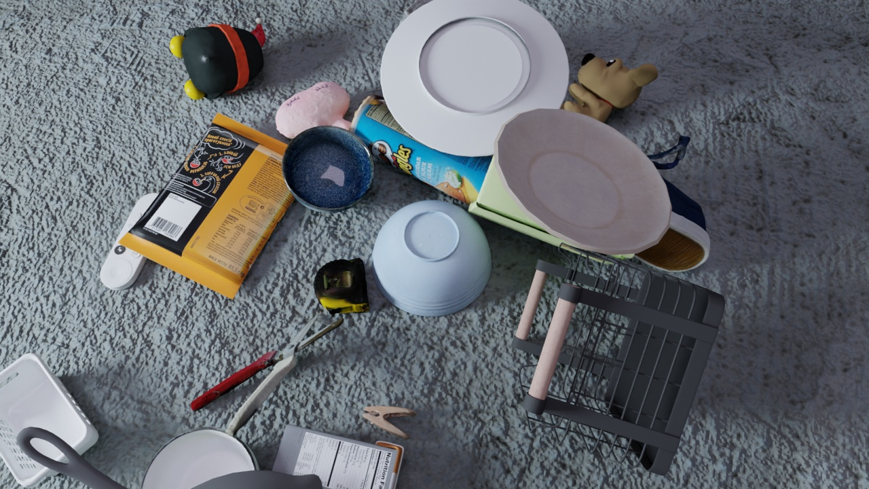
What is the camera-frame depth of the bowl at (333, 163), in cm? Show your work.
Edge pixels: (282, 168), (374, 168)
True size across the line of sight ≈ 11.8 cm
Size in pixels = 374 - 282 = 92 px
Focal length ≈ 620 px
Distance from the camera = focal length * true size / size in pixels = 620 * 11.8 / 92 = 79.5 cm
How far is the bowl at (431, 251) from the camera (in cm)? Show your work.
Edge pixels: (371, 258), (491, 258)
True size across the line of sight ≈ 14.4 cm
Size in pixels = 491 - 371 = 120 px
Distance from the camera = focal length * true size / size in pixels = 620 * 14.4 / 120 = 74.4 cm
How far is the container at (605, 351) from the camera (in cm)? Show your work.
Edge pixels: (517, 325), (698, 388)
True size across the line of sight ≈ 18.7 cm
Size in pixels = sqrt((698 - 517)^2 + (388 - 325)^2) = 192 px
Distance from the camera = focal length * true size / size in pixels = 620 * 18.7 / 192 = 60.4 cm
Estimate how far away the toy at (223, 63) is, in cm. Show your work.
Edge pixels: (170, 52), (262, 24)
True size across the line of sight ≈ 13.4 cm
Size in pixels = sqrt((262 - 170)^2 + (52 - 24)^2) = 96 px
Distance from the camera = focal length * true size / size in pixels = 620 * 13.4 / 96 = 86.5 cm
